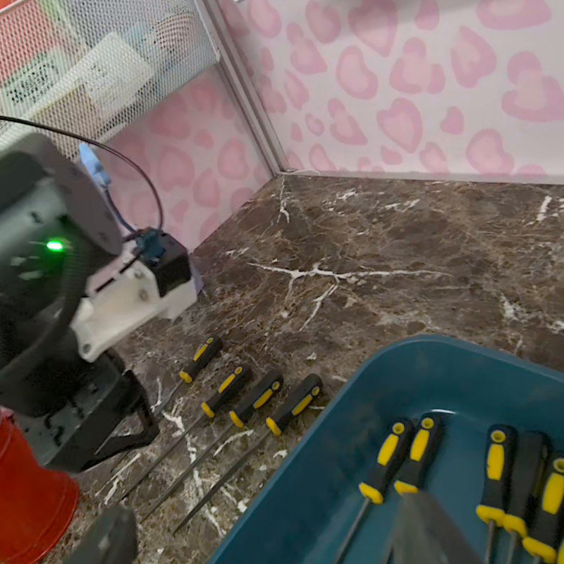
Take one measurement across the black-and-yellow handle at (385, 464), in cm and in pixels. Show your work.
Physical size ~ 6.1 cm
Edges: (368, 499), (409, 420)
Size in pixels = sqrt((409 - 368)**2 + (499 - 420)**2) = 89 px
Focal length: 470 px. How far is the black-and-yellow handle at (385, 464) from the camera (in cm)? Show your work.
Distance = focal length * physical size / size in pixels = 470 * 6.1 / 89 = 32.2 cm
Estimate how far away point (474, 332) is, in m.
0.409
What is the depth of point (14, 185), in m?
0.214
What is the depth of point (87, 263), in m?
0.223
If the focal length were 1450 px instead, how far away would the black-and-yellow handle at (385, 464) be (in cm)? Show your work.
Distance = focal length * physical size / size in pixels = 1450 * 6.1 / 89 = 99.4 cm
